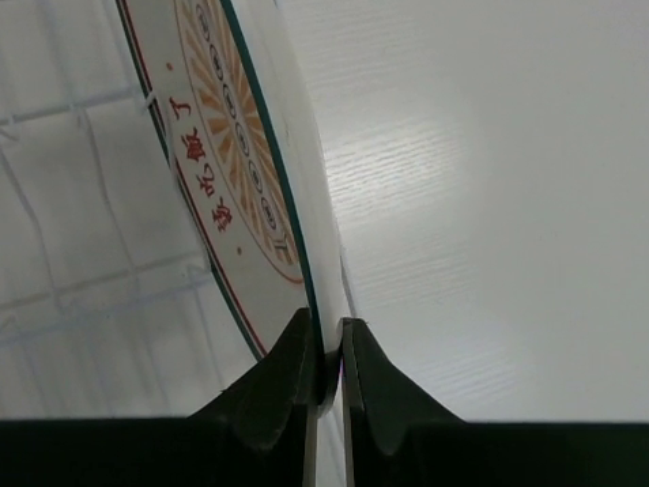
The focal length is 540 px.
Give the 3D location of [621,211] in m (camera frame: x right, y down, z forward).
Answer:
(0.213, -0.023, 0.377)

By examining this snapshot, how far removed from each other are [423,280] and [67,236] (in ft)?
0.711

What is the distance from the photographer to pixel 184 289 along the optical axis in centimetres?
31.7

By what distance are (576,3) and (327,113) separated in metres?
0.188

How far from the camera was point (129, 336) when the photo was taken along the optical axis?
315 millimetres

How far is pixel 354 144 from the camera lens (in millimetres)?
332

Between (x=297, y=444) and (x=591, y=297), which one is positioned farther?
(x=591, y=297)

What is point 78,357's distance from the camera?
1.017ft

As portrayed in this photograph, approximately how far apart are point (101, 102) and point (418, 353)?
0.806ft

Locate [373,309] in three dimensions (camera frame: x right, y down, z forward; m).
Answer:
(0.032, 0.043, 0.344)

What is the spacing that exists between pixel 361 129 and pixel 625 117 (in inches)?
7.63

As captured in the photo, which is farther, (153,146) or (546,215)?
(546,215)

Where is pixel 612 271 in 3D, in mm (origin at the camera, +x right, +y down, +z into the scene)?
(209, 20, 380)

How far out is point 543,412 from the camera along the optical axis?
1.242 ft

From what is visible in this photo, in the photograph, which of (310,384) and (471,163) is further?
(471,163)

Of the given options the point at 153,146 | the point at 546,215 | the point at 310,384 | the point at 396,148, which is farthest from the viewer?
the point at 546,215

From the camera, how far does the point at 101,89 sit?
0.978 feet

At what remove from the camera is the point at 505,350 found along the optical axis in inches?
14.46

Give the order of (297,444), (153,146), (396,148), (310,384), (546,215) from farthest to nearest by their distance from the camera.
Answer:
(546,215) > (396,148) > (153,146) > (310,384) > (297,444)

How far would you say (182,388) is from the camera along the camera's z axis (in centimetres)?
32.5

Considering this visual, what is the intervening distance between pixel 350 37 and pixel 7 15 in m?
0.187

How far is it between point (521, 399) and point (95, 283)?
0.292 metres

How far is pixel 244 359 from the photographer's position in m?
0.332
